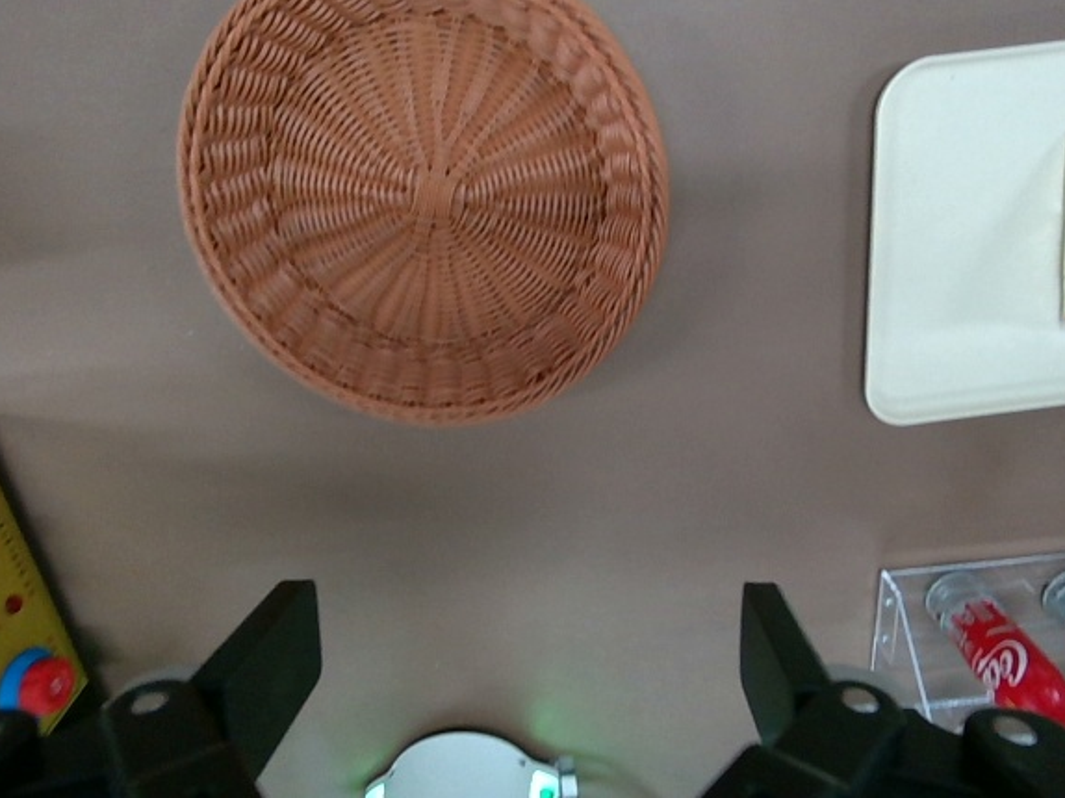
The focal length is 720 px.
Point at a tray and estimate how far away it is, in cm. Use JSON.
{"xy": [956, 223], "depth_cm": 50.7}
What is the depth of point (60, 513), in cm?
56.8
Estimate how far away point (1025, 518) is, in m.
0.613
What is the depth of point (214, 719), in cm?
10.8
